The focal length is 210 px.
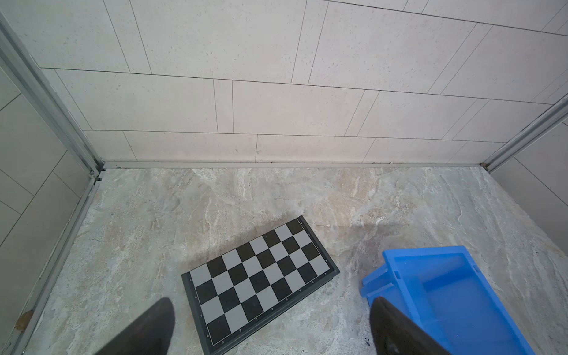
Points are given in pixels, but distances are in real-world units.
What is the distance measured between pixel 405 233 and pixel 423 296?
0.125 m

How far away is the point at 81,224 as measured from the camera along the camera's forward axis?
0.372 metres

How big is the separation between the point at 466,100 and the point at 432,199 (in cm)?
23.3

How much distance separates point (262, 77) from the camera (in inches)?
16.27

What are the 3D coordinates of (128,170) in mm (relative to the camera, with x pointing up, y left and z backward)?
(16, 364, -464)

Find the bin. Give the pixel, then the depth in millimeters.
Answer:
[448, 287], 369 millimeters

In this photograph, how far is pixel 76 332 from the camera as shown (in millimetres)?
278

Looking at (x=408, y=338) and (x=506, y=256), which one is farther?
(x=506, y=256)

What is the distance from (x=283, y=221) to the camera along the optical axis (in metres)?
0.448

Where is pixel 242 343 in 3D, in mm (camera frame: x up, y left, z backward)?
(-242, 65, -307)

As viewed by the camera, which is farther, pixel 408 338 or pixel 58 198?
pixel 58 198

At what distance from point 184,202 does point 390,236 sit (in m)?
0.466

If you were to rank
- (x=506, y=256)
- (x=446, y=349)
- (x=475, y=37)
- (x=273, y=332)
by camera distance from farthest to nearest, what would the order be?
(x=506, y=256)
(x=475, y=37)
(x=446, y=349)
(x=273, y=332)

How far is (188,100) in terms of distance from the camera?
42.3 centimetres

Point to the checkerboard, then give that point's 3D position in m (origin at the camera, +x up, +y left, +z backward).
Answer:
(257, 281), at (-0.162, 0.044, -0.333)

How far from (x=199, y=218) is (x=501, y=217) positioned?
76.7 cm

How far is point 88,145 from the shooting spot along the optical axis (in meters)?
0.451

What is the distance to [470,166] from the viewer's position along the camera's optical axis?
700 mm

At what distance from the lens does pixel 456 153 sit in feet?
2.182
